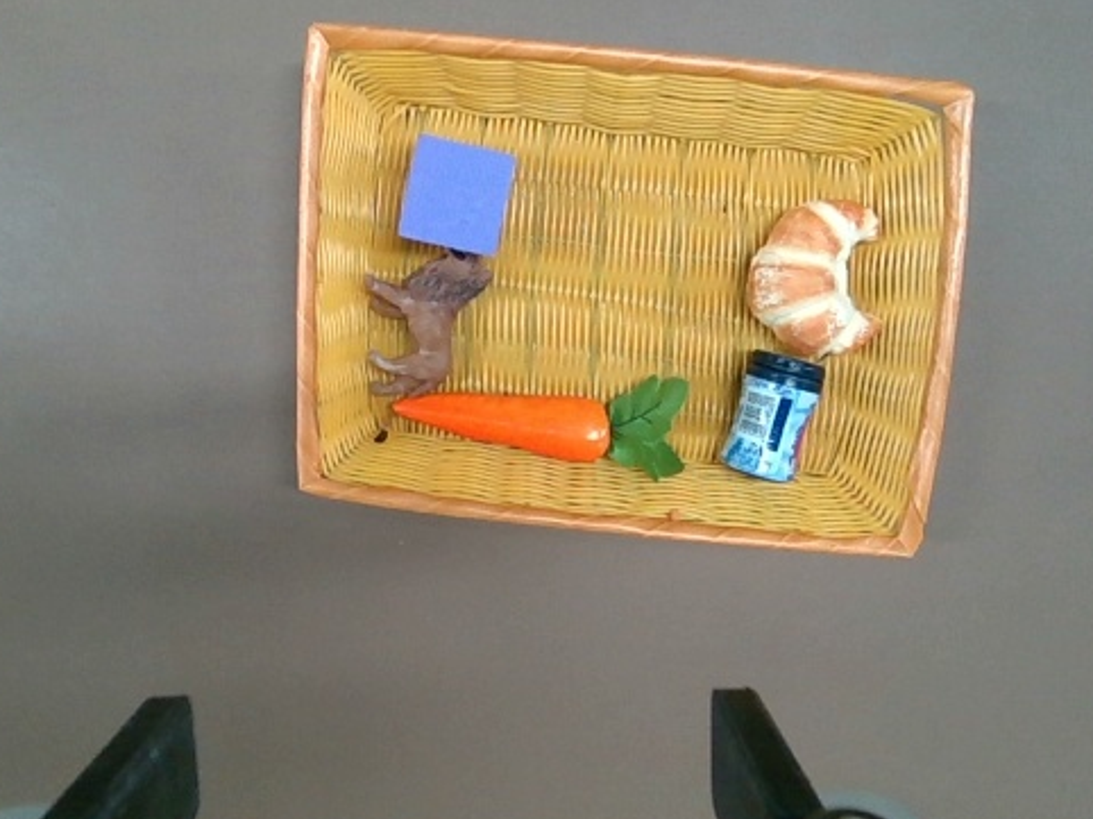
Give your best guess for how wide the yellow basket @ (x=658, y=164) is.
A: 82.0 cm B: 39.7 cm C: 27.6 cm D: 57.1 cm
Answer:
B
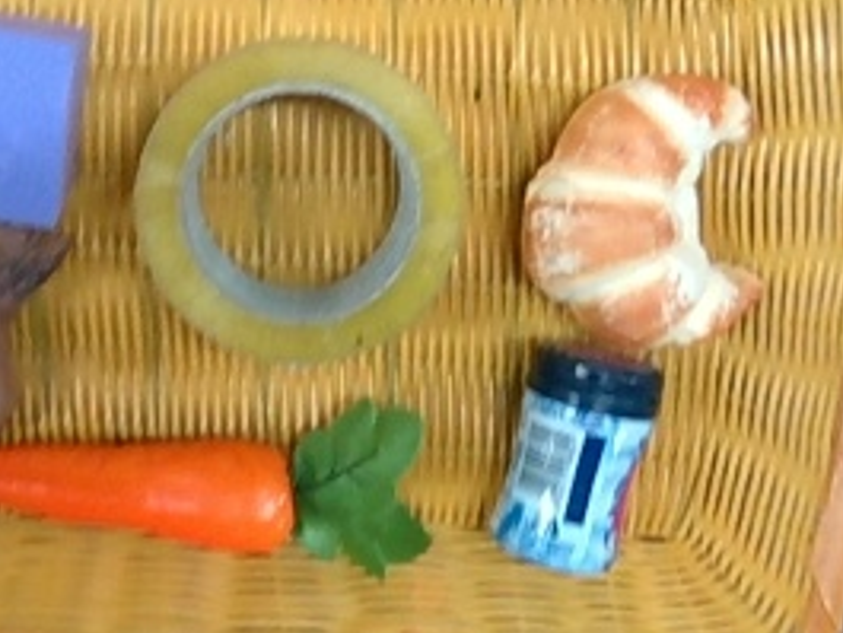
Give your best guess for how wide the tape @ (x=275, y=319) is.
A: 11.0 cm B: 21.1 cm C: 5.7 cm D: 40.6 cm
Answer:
A
